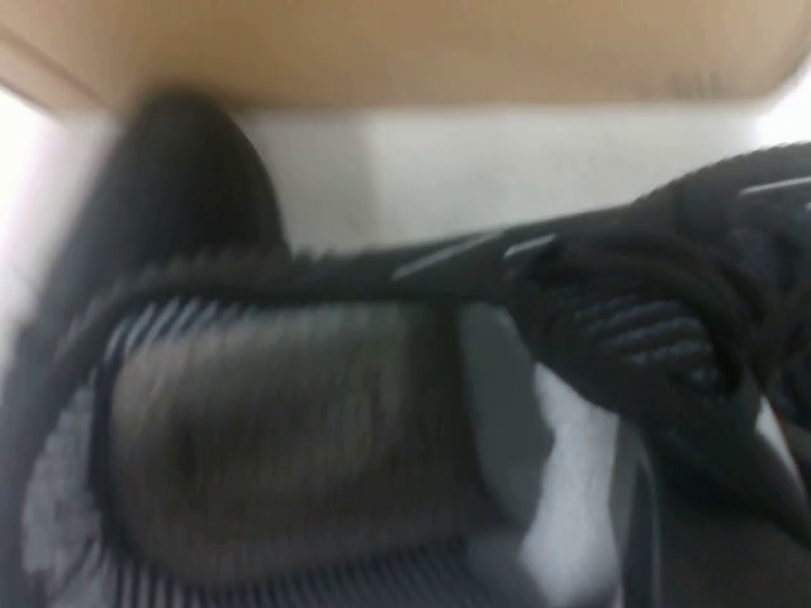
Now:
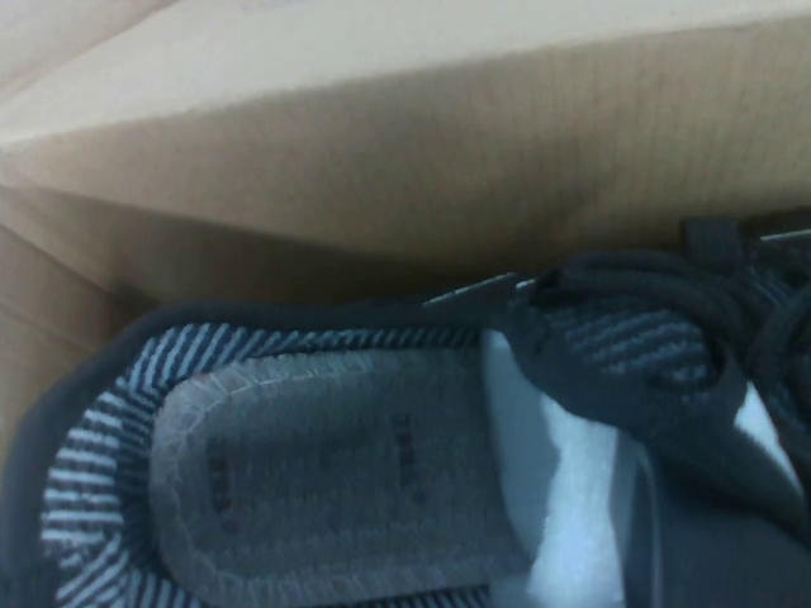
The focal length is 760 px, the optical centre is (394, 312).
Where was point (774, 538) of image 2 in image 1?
on the gripper
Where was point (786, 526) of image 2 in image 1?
on the gripper
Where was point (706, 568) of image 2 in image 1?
on the gripper
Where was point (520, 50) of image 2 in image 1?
out of view
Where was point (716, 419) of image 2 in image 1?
on the gripper
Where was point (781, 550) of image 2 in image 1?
on the gripper
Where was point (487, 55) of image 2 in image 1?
out of view
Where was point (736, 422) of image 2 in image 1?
on the gripper
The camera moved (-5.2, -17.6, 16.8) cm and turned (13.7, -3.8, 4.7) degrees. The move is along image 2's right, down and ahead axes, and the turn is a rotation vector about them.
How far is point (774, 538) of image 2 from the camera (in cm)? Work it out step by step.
Same point in image 1: it moves with the camera, so can't triangulate
Depth by eye ≈ 7.9 cm
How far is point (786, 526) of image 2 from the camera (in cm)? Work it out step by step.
Same point in image 1: it moves with the camera, so can't triangulate
Depth by eye ≈ 8.6 cm
